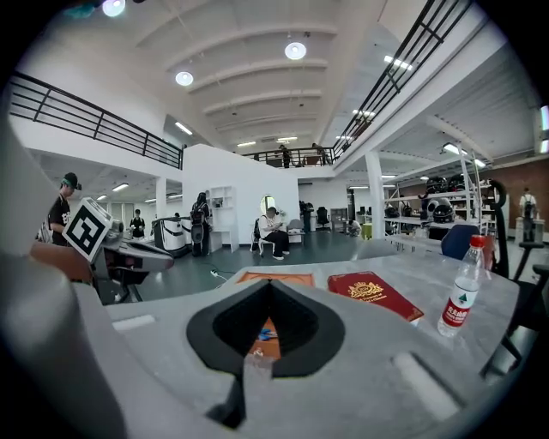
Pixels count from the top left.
So how much further back is the point at 260,102 than the point at 350,277, then? [cm] No need to be exact.
Answer: approx. 393 cm
How much distance separates the camera from the point at 353,249? [cm] No need to be exact.
Answer: approx. 277 cm
Find the depth of the point at 205,186. [cm] No need to be exact.
Answer: approx. 369 cm
